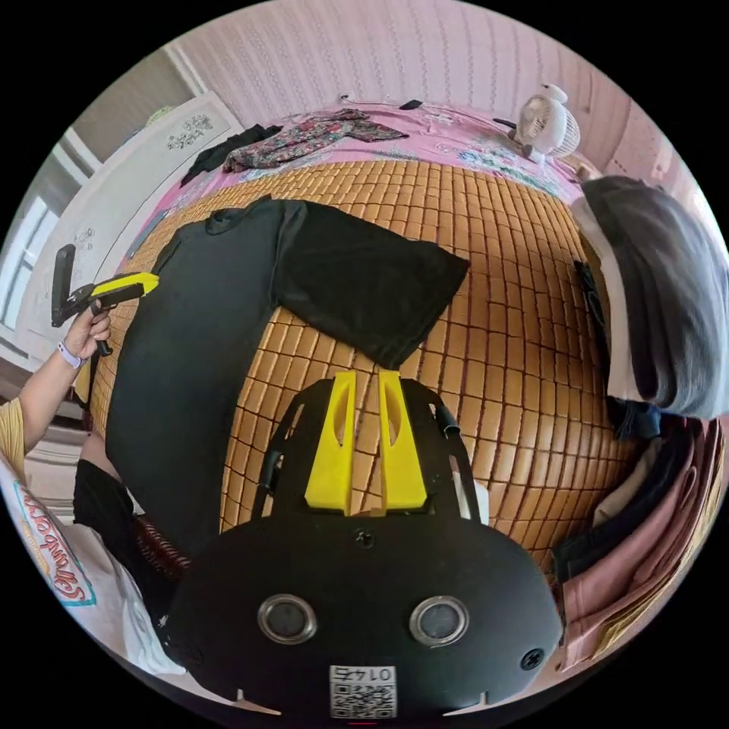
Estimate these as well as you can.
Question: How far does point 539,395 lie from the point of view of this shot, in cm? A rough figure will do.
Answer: Point 539,395 sits about 19 cm away.

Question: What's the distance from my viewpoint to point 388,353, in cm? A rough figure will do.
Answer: Depth: 22 cm.

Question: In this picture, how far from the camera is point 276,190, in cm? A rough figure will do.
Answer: 36 cm.

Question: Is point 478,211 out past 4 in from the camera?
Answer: Yes

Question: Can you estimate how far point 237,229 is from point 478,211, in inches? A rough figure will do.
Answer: 18 in

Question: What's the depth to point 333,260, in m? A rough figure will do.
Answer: The camera is 0.26 m from point 333,260.

